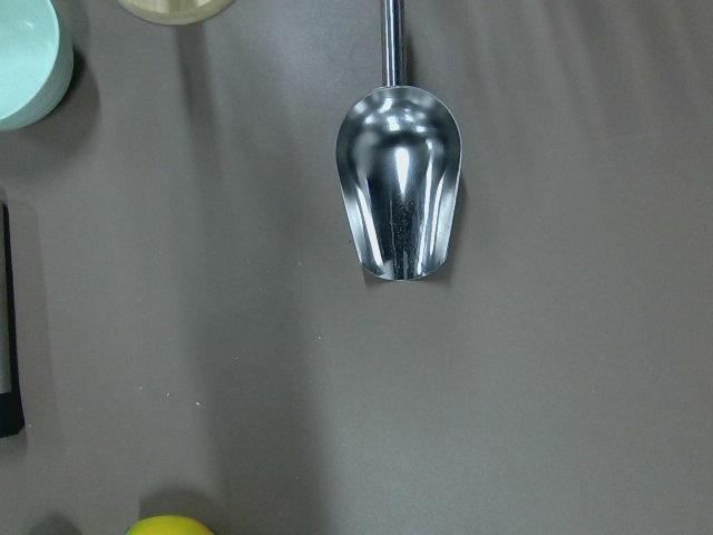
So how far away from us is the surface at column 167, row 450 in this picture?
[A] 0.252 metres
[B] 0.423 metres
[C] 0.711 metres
[B]
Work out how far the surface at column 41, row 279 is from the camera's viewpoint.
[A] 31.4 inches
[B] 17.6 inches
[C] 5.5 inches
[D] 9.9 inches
[B]
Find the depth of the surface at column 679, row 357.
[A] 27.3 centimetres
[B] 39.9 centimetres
[B]
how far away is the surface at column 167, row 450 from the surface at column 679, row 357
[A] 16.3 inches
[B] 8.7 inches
[A]
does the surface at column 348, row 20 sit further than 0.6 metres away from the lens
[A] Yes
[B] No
[B]
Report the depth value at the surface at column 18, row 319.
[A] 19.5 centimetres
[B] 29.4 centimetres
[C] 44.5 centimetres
[C]
